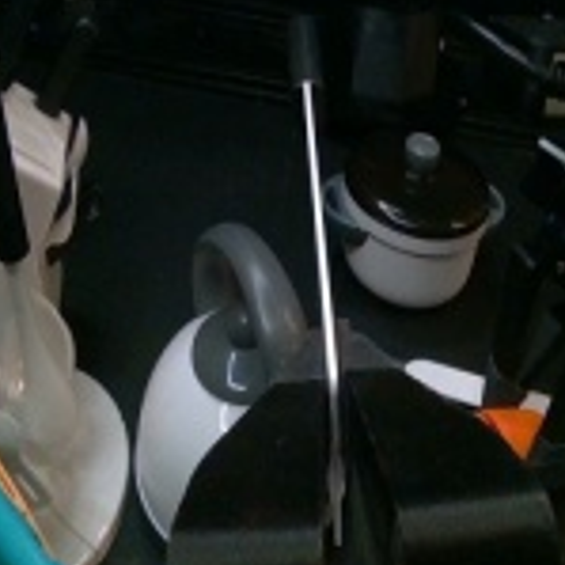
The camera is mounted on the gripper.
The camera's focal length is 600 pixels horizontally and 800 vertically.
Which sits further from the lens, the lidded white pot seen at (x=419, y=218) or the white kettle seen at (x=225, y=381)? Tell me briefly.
My answer is the lidded white pot.

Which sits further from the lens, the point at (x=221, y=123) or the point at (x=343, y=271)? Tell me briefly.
My answer is the point at (x=221, y=123).

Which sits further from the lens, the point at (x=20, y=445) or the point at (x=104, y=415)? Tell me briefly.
My answer is the point at (x=104, y=415).

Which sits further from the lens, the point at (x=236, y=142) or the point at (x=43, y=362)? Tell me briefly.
My answer is the point at (x=236, y=142).

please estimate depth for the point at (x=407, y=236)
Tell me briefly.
Roughly 401 mm.

